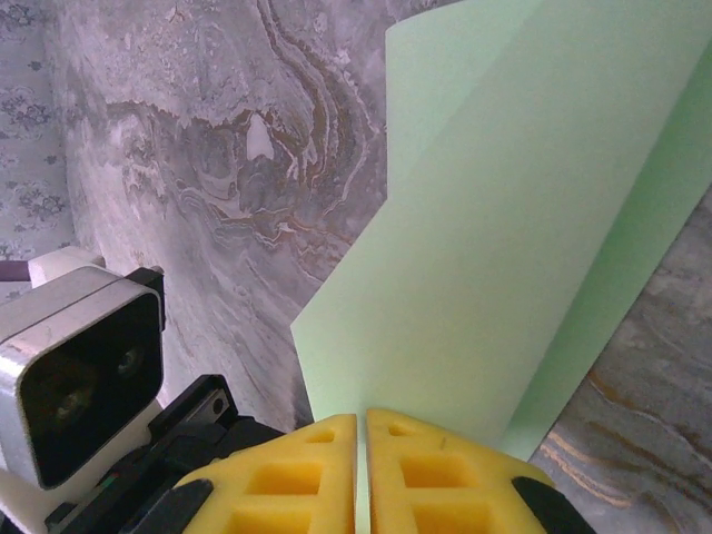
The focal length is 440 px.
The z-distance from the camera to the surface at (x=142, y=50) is 25.9 centimeters.
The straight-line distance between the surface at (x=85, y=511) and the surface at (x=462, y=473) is 11.4 centimeters.
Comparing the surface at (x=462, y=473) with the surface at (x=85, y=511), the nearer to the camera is the surface at (x=462, y=473).
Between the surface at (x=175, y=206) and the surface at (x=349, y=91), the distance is 16.8 centimeters.
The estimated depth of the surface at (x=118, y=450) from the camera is 14.5 centimeters.
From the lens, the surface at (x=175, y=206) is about 25.6 centimeters away.
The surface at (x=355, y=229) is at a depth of 13.4 centimeters.
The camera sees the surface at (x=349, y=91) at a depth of 12.6 centimeters.
